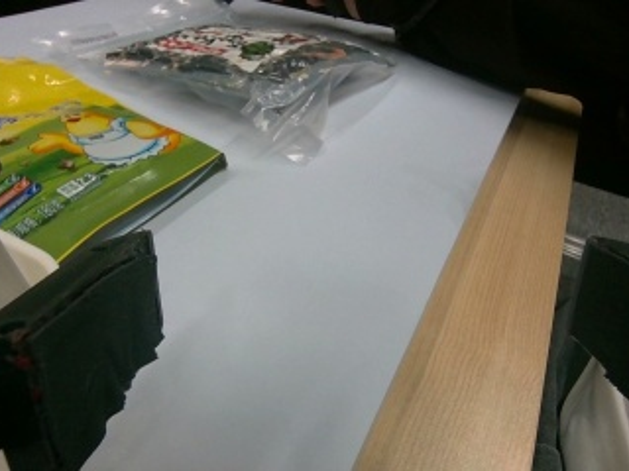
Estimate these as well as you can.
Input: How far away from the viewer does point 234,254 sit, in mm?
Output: 203 millimeters
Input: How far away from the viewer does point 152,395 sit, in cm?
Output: 14.9 centimeters
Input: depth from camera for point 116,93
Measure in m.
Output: 0.324 meters
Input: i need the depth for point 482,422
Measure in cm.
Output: 16.9 centimeters
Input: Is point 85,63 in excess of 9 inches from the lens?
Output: Yes
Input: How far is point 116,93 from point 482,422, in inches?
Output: 12.7 inches
